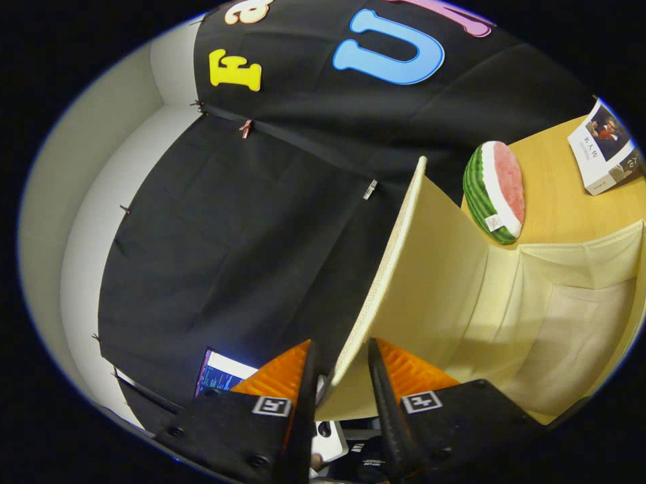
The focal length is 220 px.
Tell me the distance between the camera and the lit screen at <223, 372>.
That's 610 millimeters.
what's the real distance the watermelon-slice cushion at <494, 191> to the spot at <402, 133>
484 millimeters or so.
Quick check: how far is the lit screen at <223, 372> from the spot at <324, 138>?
Roughly 1177 millimeters.
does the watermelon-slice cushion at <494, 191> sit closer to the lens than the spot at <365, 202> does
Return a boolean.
True
